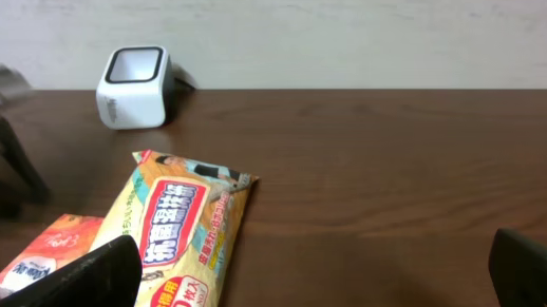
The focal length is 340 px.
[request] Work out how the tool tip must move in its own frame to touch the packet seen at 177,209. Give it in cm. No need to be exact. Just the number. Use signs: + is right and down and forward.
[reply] [-10, 9, 15]
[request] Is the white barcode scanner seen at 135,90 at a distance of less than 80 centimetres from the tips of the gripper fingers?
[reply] yes
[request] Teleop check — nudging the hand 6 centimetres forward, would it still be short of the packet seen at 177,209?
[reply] yes
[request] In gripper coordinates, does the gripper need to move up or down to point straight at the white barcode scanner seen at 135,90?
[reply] down
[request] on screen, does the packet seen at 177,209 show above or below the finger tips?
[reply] above
